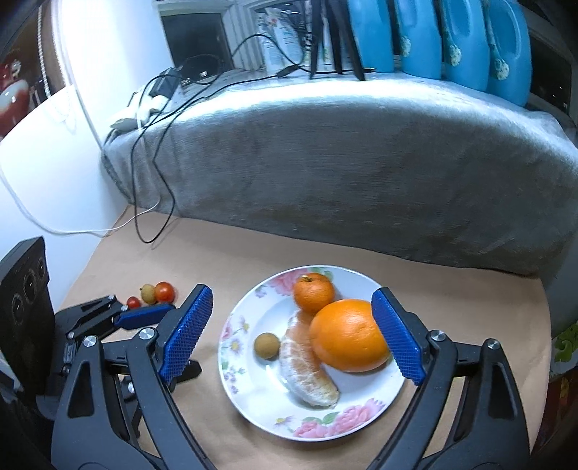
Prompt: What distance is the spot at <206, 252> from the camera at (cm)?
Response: 32 cm.

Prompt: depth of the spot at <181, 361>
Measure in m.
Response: 0.07 m.

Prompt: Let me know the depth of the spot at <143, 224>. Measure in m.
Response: 0.42 m.

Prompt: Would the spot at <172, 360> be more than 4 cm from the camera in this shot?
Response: Yes.

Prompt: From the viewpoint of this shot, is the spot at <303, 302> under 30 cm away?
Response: Yes.

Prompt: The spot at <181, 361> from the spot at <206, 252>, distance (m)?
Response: 0.27 m.

